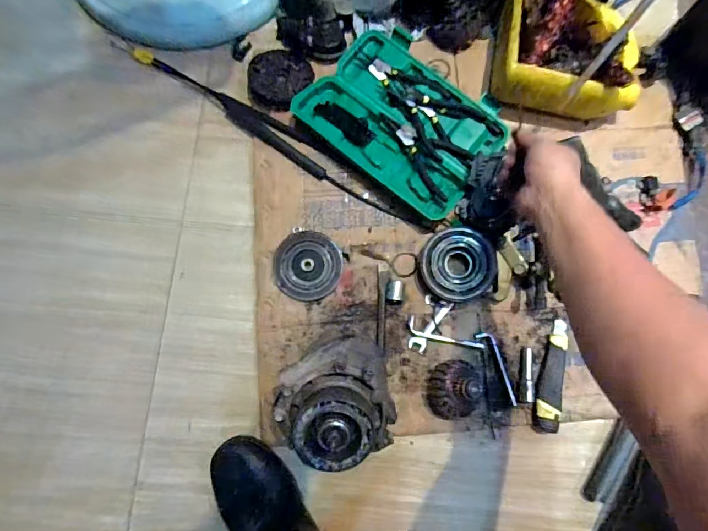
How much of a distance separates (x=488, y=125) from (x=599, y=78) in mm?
172

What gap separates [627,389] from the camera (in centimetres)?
30.1

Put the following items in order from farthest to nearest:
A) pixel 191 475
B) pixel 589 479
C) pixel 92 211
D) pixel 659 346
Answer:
1. pixel 92 211
2. pixel 191 475
3. pixel 589 479
4. pixel 659 346

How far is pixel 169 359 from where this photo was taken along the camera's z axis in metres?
0.69

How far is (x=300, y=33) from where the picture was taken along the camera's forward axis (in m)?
0.72

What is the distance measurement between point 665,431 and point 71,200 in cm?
82.4

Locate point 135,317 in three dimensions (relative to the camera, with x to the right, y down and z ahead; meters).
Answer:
(-0.332, 0.080, 0.726)

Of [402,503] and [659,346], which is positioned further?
[402,503]

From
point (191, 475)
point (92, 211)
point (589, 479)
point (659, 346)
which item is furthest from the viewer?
point (92, 211)

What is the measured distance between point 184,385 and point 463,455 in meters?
0.43

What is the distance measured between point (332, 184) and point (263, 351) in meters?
0.28

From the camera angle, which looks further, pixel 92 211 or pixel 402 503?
pixel 92 211

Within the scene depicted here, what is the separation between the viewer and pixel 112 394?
72.0 centimetres

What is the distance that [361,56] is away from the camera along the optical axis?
0.72 metres

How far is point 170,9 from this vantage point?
2.464ft

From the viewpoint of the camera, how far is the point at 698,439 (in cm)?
24.5

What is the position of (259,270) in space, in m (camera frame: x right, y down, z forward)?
(-0.138, 0.007, 0.686)

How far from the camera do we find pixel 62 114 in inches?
30.23

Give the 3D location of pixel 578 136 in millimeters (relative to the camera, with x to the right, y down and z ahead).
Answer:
(364, -208, 661)

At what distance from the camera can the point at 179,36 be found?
0.76m

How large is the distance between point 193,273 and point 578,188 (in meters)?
0.57

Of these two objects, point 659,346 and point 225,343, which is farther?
point 225,343

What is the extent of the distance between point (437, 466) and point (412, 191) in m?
0.41
